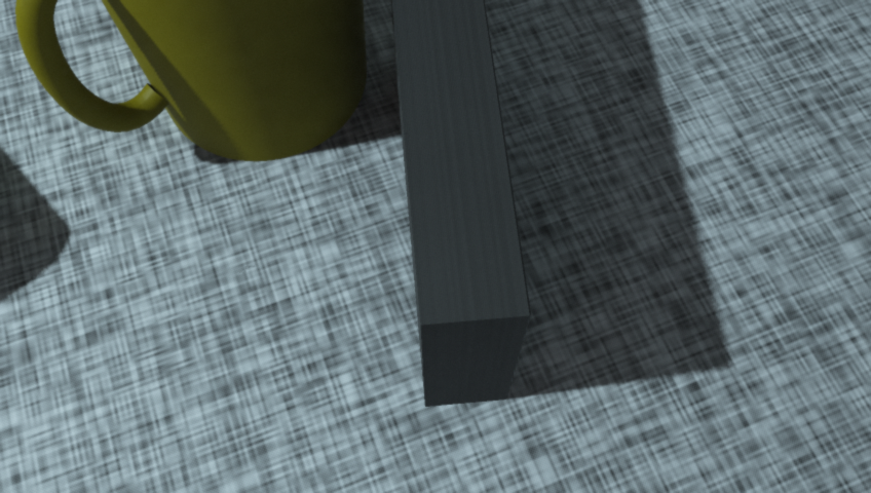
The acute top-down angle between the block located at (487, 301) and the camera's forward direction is 5°.
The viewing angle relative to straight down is 25°.
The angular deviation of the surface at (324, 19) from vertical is 2°.
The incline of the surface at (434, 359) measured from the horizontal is 90°.
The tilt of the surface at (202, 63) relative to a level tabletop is 88°.
